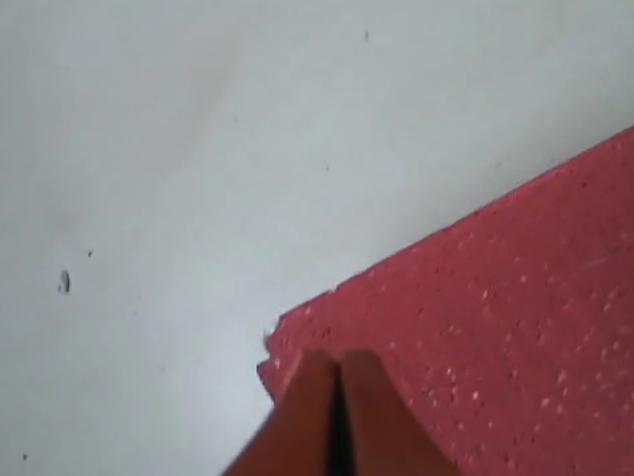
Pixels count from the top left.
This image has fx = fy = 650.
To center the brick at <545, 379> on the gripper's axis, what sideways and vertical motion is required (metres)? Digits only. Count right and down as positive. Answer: (0.075, 0.061)
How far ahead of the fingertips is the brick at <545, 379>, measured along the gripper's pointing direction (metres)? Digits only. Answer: 0.100
